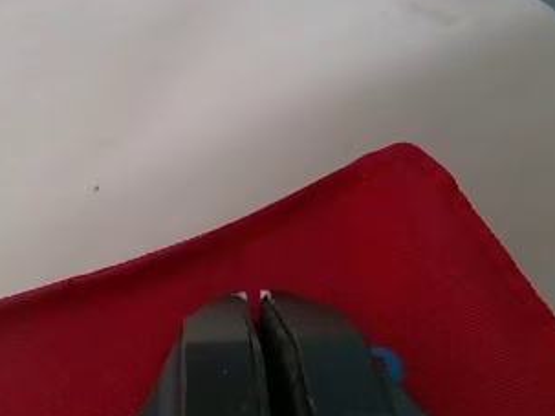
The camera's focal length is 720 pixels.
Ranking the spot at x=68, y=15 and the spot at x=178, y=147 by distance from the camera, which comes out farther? The spot at x=68, y=15
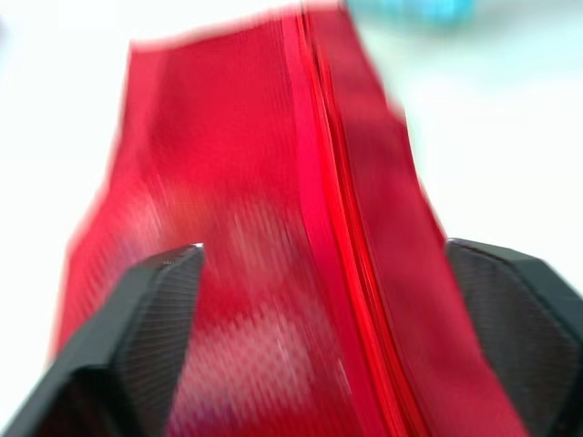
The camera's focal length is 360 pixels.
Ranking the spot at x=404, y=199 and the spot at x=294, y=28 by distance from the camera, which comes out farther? The spot at x=294, y=28
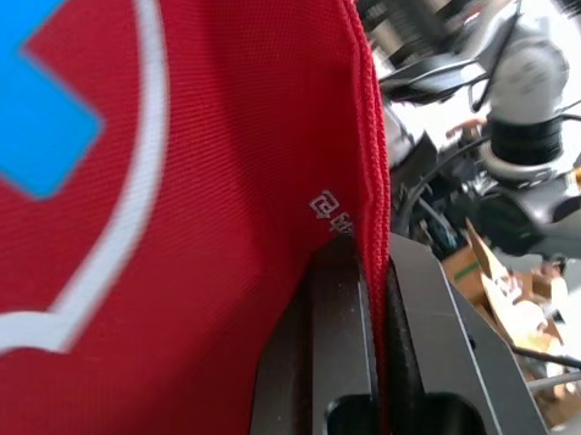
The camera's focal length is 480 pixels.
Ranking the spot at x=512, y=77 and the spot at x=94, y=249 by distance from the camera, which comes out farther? The spot at x=512, y=77
